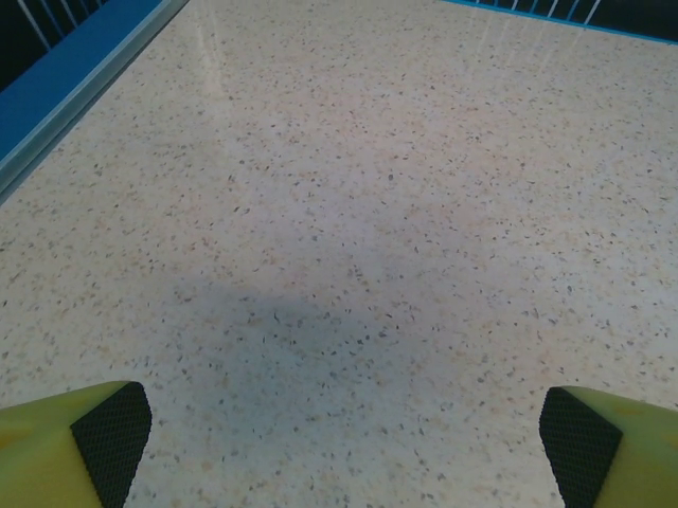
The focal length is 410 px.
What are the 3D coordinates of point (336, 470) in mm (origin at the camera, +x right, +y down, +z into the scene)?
(-1, 96, 180)

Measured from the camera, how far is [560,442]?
8.5cm

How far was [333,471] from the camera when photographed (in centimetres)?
18.0

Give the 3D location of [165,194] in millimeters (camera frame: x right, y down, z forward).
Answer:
(-109, -37, 259)

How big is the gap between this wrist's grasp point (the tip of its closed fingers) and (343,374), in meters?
0.113

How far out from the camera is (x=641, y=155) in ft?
0.982

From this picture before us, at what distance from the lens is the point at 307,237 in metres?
0.246

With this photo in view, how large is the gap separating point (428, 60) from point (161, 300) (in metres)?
0.286

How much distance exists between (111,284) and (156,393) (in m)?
0.069

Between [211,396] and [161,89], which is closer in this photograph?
[211,396]

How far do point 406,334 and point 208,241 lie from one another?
125 mm

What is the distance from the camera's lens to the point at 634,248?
25.4cm

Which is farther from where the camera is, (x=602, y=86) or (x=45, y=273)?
(x=602, y=86)

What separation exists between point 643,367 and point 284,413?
7.32 inches

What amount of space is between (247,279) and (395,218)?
0.098 meters

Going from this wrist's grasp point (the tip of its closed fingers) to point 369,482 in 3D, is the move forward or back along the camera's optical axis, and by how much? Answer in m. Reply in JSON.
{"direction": "forward", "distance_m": 0.085}

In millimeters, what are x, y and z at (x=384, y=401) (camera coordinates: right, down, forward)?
(22, 71, 197)

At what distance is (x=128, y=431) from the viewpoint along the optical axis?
0.280 feet

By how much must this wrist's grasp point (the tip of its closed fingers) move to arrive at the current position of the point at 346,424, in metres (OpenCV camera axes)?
(0.002, 0.045, 0.098)

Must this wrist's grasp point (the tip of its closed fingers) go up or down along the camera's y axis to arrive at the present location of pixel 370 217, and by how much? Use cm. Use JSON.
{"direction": "up", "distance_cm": 5.7}

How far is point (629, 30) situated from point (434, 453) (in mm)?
458

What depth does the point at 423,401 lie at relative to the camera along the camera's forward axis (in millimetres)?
198

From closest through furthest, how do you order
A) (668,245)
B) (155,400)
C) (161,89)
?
(155,400) < (668,245) < (161,89)

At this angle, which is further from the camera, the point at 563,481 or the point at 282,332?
the point at 282,332

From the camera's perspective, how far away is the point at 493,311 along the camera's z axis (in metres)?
0.226

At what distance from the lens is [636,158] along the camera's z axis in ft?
0.974

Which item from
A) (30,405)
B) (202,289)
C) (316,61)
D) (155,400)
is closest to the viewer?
(30,405)
